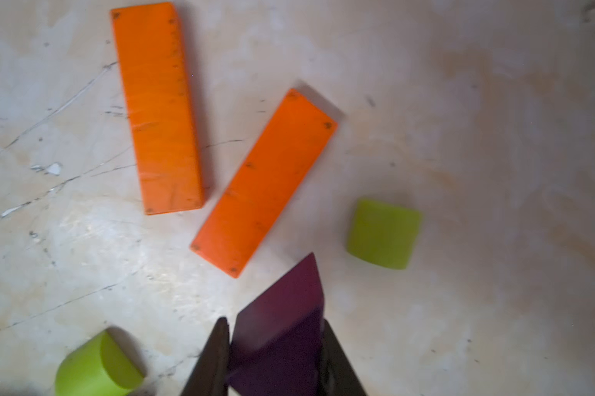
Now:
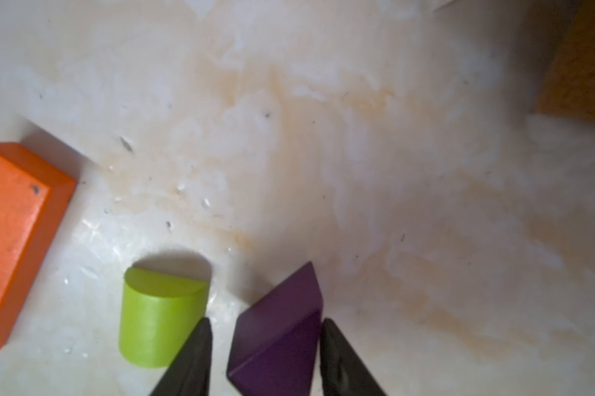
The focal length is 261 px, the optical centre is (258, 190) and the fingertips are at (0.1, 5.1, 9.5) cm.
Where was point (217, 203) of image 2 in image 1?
[431, 151]
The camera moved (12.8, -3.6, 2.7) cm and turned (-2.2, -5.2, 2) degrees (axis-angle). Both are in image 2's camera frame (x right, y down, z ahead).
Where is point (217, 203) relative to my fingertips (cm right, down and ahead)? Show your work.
Same point in image 1: (431, 151)
Lens distortion: small
Without the rotation = (431, 151) rotated by (2.2, 5.2, -2) degrees = (467, 131)
Disparity in x = 467 - 217 = 250 px
Pixels from centre = 467 - 258 = 209 px
Depth = (focal length * move right - pixels from centre * move ahead) / disparity = (261 * 12.8 - 209 * 2.7) / 250 = (3340.8 - 564.3) / 250 = 2776.5 / 250 = 11.1 cm
Right of the camera = (x - centre x) * depth / focal length = (217 - 258) * 11.1 / 261 = -1.7 cm
Down from the camera = (y - centre y) * depth / focal length = (203 - 190) * 11.1 / 261 = 0.6 cm
From the fingertips = (right, down, depth) - fingertips = (-1.7, 0.6, 11.1) - (0.1, 5.1, 9.5) = (-1.8, -4.5, 1.6) cm
Between the fingers? no
